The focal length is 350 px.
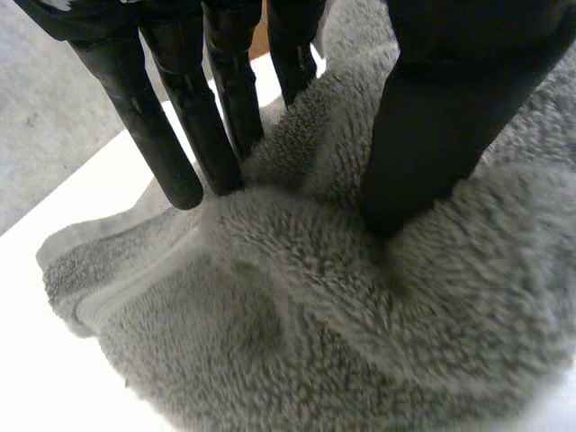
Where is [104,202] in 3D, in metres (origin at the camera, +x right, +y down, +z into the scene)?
(-0.280, -0.024, 0.534)

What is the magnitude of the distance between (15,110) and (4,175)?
119mm

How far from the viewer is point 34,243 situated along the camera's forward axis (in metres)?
0.491

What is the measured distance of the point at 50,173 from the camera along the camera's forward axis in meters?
0.623

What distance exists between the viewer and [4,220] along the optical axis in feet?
1.804

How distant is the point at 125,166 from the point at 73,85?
0.232 meters

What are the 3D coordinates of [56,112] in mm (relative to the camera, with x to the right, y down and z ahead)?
(-434, -198, 653)

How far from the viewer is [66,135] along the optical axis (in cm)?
66.1

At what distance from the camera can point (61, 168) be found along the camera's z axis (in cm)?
64.2

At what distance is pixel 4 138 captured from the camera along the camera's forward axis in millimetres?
571

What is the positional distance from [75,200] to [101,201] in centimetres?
6.4

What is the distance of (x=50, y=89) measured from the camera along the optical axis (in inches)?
25.60

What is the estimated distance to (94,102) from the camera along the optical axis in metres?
0.726

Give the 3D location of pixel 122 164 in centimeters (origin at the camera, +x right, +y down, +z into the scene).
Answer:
(-29.7, -9.8, 63.0)

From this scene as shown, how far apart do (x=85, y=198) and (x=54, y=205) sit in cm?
5.5

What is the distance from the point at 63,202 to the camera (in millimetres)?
572
